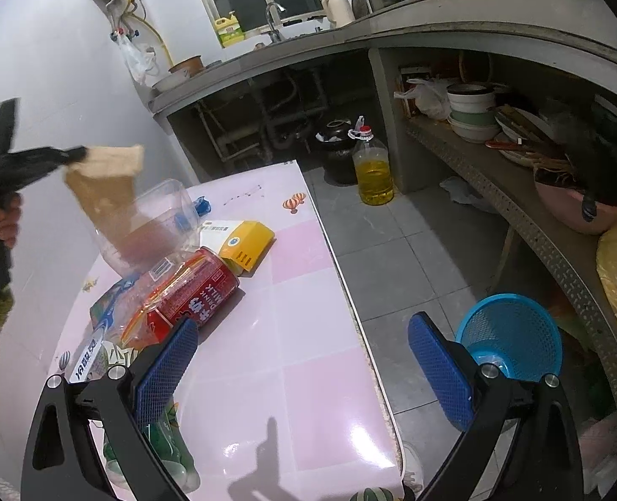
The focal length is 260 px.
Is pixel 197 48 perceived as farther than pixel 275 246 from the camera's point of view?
Yes

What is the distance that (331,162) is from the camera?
1.232 m

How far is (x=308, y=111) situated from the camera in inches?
51.97

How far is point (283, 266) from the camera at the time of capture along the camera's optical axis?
12.36 inches

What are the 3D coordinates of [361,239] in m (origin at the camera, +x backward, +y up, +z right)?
(-1.010, 0.044, 0.206)

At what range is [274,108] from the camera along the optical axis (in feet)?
4.307

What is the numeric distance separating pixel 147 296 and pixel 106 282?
32.7 centimetres

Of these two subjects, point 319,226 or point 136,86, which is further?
point 136,86

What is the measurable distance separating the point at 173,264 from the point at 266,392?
156 millimetres

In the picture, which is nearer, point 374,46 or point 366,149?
point 374,46

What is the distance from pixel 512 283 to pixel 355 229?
652mm

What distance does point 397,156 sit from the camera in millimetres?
1009

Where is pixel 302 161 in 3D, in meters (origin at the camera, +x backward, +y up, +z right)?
(-1.628, 0.576, -0.037)

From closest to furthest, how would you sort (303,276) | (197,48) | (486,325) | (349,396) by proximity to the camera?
1. (349,396)
2. (303,276)
3. (486,325)
4. (197,48)

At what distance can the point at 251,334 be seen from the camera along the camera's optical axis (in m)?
0.254

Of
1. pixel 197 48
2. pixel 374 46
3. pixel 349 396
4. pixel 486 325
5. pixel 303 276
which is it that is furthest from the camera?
pixel 197 48

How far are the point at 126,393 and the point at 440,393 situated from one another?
10.2 centimetres

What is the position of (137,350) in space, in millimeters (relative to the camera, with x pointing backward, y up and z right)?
(-204, -100, -168)

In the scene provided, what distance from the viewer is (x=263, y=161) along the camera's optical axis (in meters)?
1.641

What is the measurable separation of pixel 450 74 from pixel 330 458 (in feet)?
3.808

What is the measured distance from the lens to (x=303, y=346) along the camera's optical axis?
22.9cm

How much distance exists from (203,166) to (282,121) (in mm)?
521

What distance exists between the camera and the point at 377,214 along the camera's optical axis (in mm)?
1084
